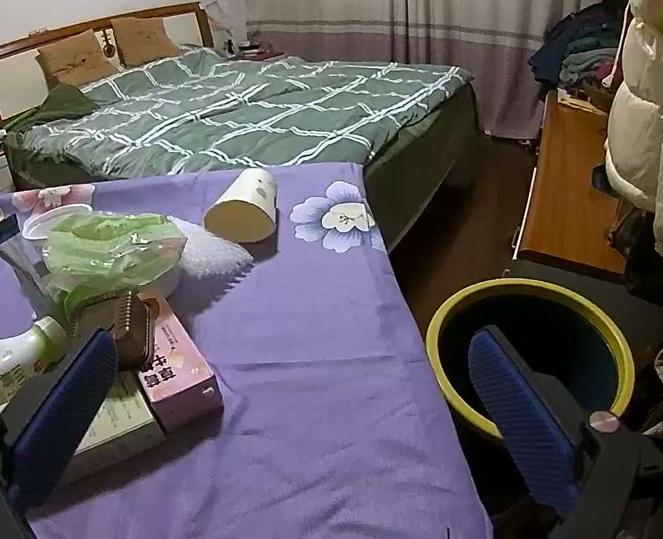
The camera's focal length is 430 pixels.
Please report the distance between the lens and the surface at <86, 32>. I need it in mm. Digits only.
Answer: 1999
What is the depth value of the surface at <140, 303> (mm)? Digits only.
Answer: 308
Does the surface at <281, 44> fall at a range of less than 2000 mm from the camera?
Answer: Nope
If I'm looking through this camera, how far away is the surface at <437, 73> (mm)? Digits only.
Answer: 1963
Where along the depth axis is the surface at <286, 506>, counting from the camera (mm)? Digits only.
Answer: 239
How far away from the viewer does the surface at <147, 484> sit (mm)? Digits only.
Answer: 242
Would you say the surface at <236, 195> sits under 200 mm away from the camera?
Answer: Nope
